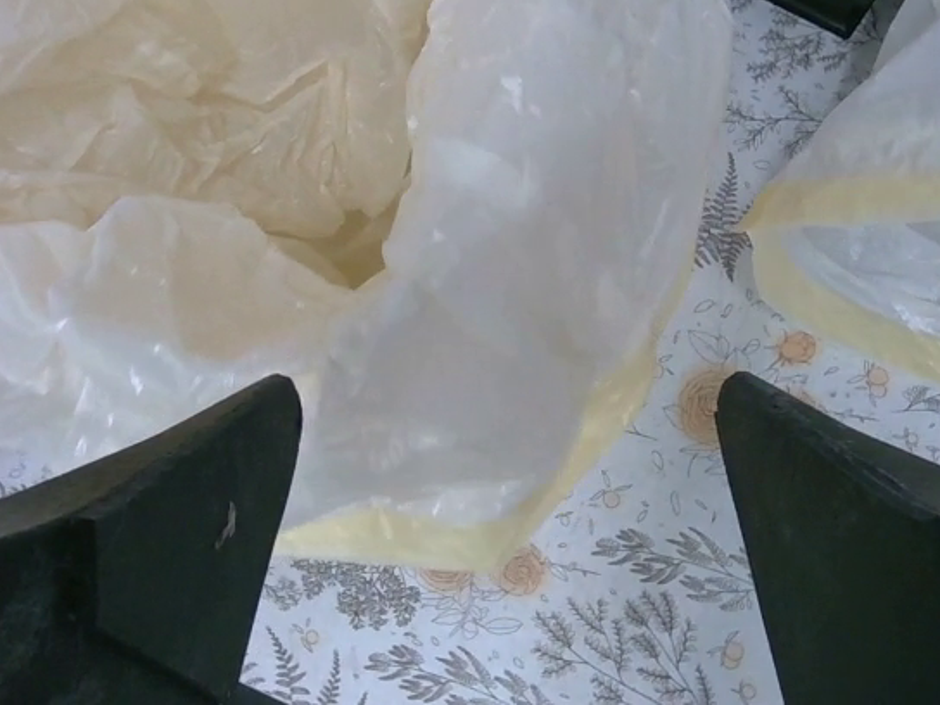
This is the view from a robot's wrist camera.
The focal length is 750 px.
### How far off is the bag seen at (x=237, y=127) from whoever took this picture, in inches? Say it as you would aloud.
Fourteen inches

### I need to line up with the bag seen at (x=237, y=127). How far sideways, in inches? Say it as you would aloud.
Left by five inches

